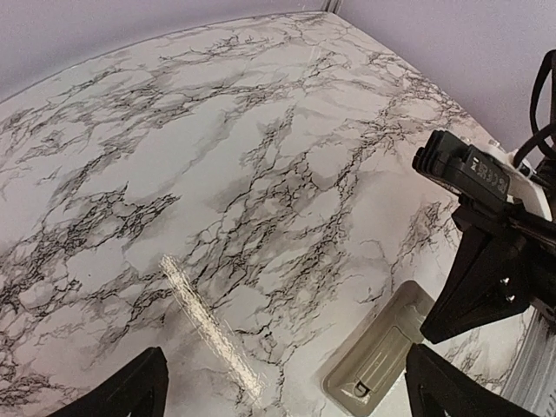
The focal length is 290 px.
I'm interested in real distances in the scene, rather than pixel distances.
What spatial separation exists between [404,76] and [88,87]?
0.546 meters

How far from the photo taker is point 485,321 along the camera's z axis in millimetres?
160

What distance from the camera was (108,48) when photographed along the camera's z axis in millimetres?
382

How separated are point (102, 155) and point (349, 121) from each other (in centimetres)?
31.0

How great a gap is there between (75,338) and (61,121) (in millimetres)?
265

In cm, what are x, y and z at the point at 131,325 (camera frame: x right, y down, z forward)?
(-12.0, 8.8, 20.0)

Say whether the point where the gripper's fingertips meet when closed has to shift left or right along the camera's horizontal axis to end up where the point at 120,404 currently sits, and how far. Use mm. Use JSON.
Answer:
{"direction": "left", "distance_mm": 46}

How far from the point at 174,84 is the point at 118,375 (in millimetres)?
371

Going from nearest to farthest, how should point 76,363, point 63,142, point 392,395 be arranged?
point 76,363, point 392,395, point 63,142

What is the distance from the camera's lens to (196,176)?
28.3 cm

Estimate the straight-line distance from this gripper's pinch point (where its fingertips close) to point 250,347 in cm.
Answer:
13.3

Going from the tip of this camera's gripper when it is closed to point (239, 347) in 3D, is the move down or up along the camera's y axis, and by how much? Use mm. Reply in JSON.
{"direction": "down", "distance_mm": 50}

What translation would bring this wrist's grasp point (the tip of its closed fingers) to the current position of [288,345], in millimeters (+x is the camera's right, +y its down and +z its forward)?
(3, 52, 127)

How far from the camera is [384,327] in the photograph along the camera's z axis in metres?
0.222

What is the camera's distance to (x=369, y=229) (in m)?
0.293

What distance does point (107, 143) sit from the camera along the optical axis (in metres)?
0.281

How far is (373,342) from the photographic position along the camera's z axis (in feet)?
0.700

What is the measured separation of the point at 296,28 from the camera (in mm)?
509

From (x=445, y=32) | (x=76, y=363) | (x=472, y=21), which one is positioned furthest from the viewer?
(x=445, y=32)

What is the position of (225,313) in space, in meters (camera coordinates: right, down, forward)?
(-0.046, 0.079, 0.223)

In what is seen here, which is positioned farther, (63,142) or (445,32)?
(445,32)

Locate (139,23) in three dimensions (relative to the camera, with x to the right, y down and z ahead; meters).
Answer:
(-0.249, -0.331, 0.391)

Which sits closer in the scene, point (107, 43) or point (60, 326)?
point (60, 326)

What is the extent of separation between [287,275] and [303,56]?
377 mm

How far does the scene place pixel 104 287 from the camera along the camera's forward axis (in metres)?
0.209

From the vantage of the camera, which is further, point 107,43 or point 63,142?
point 107,43

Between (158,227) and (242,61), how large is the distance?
0.297 meters
